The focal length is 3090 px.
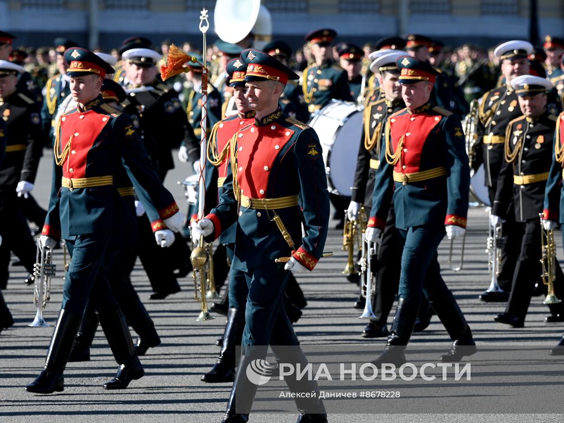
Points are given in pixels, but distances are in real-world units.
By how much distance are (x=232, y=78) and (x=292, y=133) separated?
539mm

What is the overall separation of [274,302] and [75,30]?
52.0 metres

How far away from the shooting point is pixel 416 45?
25.2 metres

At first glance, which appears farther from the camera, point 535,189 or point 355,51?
point 355,51

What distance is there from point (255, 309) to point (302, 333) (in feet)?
18.6

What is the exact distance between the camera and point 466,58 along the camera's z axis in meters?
54.2

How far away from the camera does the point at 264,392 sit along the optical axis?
16.0 metres

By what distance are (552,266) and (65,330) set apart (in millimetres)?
5330

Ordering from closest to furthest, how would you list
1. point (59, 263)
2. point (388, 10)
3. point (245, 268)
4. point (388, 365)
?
point (245, 268) < point (388, 365) < point (59, 263) < point (388, 10)

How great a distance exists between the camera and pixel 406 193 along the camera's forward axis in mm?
17309

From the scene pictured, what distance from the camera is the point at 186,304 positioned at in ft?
72.3

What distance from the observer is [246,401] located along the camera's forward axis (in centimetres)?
1368

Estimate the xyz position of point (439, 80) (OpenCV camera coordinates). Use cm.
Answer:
(134, -112, 2634)

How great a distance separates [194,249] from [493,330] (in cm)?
306

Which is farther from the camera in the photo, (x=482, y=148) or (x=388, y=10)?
(x=388, y=10)

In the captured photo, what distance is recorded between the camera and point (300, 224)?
1413 cm

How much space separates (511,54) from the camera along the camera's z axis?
890 inches

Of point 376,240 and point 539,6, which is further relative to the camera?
point 539,6

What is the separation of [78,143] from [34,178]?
6.03 m

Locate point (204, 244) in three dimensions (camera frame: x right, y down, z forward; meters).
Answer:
(-0.44, 0.18, 17.26)

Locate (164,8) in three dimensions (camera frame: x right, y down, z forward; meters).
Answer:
(-2.57, -4.45, 67.57)

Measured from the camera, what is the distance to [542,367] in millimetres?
17123

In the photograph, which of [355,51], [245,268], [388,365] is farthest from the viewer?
[355,51]
